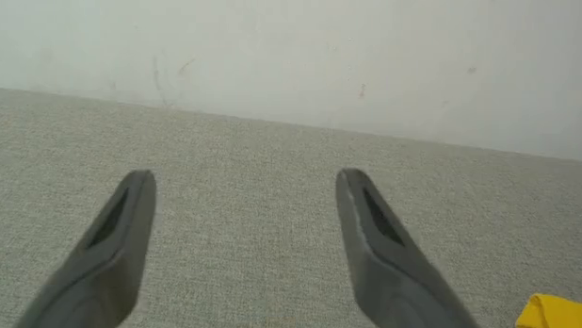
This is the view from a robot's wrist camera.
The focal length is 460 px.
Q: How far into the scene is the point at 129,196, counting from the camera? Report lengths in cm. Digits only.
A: 9
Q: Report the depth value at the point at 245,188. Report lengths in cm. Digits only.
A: 35
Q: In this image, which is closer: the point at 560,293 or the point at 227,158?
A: point at 560,293
